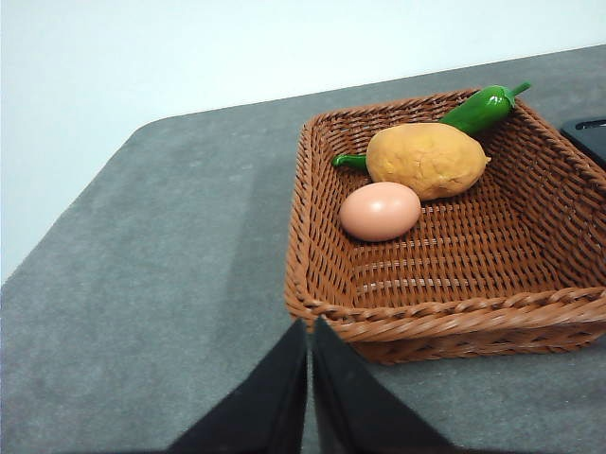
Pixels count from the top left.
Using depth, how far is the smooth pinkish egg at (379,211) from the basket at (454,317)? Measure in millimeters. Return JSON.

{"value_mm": 124}

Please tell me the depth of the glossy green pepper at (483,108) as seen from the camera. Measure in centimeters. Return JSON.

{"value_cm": 36.4}

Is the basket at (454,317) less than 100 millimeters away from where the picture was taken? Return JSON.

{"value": false}

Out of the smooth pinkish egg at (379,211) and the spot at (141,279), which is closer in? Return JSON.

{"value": "smooth pinkish egg at (379,211)"}

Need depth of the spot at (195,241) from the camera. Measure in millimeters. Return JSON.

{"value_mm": 388}

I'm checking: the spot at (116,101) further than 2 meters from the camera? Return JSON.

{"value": false}

